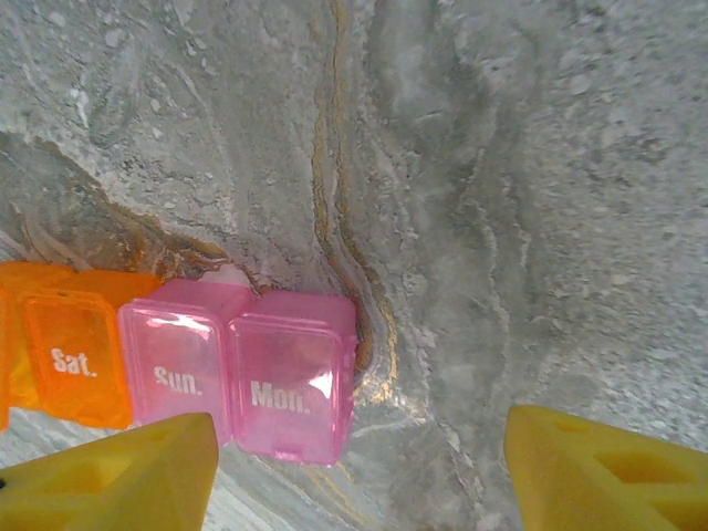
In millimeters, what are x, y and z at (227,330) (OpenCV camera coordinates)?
(-30, 15, 102)

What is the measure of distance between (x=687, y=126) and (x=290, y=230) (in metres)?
0.092

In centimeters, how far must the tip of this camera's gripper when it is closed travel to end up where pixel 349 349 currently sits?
2.0

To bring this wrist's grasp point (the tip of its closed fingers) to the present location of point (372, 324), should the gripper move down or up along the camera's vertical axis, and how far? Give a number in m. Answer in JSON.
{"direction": "up", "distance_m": 0.019}

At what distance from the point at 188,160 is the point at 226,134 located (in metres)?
0.013

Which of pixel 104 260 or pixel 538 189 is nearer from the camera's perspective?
pixel 538 189

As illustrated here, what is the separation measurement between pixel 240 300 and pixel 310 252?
2.2cm

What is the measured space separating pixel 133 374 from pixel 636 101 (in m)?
0.133

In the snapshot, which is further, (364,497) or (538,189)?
(364,497)

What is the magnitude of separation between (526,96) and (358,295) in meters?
0.062

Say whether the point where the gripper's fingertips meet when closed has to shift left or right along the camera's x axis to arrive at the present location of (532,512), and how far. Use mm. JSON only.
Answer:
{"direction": "right", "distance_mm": 33}

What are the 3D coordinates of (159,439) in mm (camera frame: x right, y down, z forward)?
(-35, 31, 77)

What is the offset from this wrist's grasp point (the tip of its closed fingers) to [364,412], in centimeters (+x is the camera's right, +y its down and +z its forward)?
(0.2, 0.8, 3.4)

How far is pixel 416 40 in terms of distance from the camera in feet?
0.310

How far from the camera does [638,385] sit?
10.9 centimetres

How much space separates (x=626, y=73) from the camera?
0.089m

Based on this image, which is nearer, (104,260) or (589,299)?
(589,299)

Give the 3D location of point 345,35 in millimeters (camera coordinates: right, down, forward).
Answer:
(-2, -52, 97)

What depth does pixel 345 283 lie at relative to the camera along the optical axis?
11.6 cm

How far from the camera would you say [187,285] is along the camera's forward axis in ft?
0.387

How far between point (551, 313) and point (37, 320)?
0.131 m

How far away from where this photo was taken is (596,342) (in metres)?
0.108

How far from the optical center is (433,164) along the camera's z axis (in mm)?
102

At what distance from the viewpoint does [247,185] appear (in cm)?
11.2

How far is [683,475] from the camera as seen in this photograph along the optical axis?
64mm
